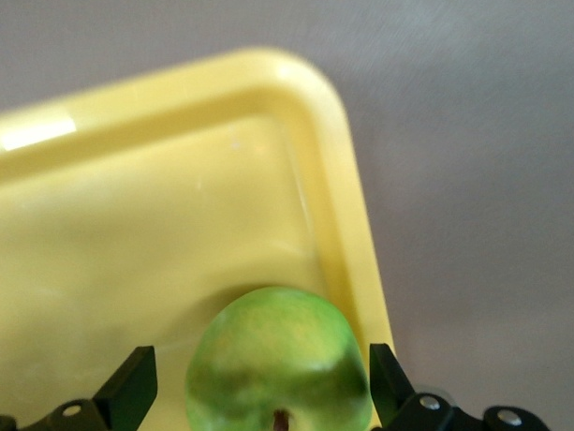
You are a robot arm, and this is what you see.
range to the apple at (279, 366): 13.9 centimeters.
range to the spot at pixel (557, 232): 20.6 centimeters.
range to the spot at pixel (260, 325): 14.7 centimeters.
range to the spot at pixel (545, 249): 20.7 centimeters.
